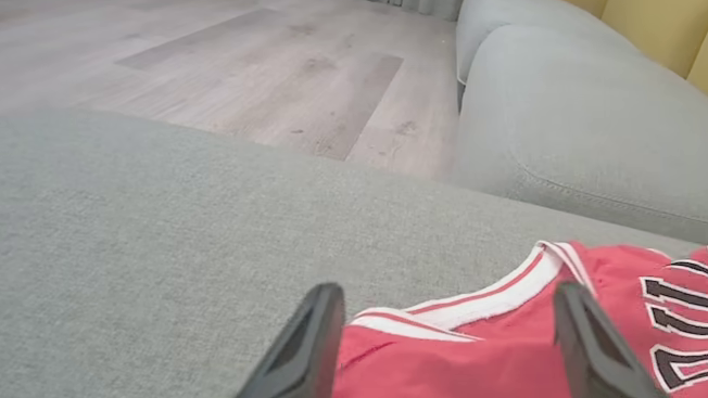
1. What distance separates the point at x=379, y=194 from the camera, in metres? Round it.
About 0.38m from the camera.
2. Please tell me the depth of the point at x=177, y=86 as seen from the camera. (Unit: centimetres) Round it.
Around 157cm.
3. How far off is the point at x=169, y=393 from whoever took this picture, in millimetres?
The camera is 203mm from the point at x=169, y=393.
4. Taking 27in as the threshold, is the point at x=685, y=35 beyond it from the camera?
Yes
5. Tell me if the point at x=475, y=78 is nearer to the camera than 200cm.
Yes
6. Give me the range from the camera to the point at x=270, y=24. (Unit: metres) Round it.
About 2.44m.
